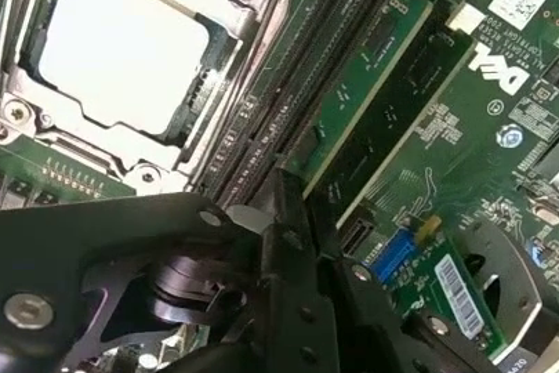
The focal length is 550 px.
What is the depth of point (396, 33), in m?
0.15
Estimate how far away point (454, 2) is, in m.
0.14
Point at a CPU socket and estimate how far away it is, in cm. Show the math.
Pixel: (124, 43)
Endpoints: (1, 17), (255, 70)
Apparent span = √((255 - 1)² + (70 - 17)²) = 259 px
Real span ≈ 7.8 cm
Depth = focal length · real span / apparent span = 550 · 7.8 / 259 = 16.6 cm
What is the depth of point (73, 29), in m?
0.16
